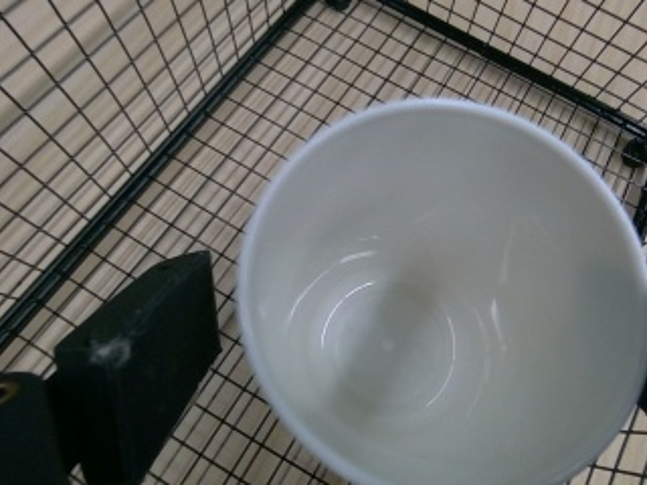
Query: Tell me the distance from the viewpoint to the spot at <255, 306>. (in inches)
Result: Estimated at 3 inches.
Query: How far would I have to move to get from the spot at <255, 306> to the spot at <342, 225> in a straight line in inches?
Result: I get 2 inches.
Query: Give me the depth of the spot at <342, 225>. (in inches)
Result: 5 inches from the camera.
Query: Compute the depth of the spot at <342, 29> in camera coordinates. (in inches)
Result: Its depth is about 9 inches.
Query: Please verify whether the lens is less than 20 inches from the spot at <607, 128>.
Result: yes
